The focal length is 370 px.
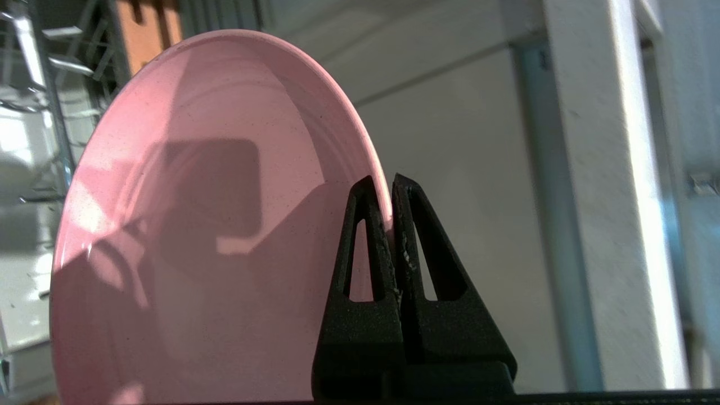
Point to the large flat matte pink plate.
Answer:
(197, 236)

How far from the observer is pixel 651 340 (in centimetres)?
25.5

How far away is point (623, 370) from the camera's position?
0.270 m

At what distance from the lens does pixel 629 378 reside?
0.880ft
